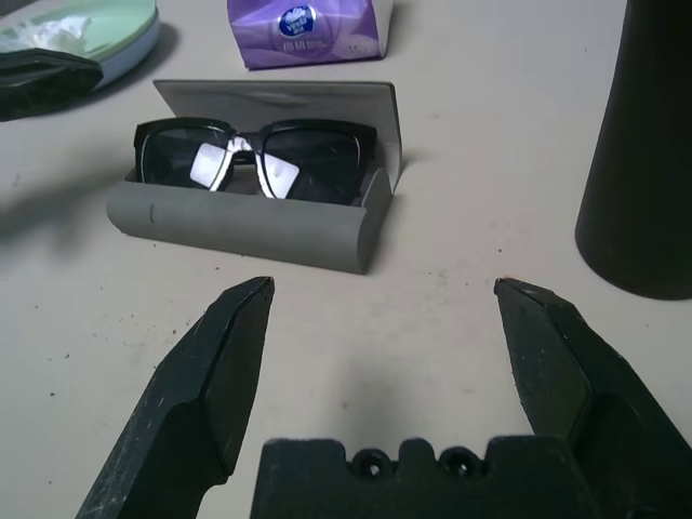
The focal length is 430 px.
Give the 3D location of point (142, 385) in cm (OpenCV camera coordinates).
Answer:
(-8.7, 5.5, 18.1)

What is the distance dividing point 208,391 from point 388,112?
0.18 metres

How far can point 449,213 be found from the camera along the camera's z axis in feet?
0.70

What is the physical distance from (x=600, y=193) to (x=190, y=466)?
162 millimetres

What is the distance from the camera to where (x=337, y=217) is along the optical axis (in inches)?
7.36

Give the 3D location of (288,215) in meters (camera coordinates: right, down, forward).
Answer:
(-0.025, -0.019, 0.194)

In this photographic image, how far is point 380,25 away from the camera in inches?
12.22

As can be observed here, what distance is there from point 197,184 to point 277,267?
6.5 cm

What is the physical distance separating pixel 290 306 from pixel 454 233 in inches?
3.38

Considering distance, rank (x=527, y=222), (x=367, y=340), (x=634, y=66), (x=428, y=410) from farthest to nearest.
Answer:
(x=527, y=222) > (x=367, y=340) > (x=428, y=410) > (x=634, y=66)

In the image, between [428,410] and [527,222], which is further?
[527,222]

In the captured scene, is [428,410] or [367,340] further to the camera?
[367,340]

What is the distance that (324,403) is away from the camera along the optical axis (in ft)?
0.53

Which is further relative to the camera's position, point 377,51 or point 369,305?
point 377,51

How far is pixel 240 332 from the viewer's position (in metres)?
0.10

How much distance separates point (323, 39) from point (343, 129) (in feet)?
0.43

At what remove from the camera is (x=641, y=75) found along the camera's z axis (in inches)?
4.77

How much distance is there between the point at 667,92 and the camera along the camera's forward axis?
0.384 feet

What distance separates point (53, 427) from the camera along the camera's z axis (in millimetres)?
174

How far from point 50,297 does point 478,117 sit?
265 millimetres

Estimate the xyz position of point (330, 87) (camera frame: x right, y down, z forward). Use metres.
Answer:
(-0.007, -0.085, 0.213)

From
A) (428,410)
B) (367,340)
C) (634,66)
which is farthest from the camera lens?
(367,340)

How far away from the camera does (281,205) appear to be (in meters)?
0.20
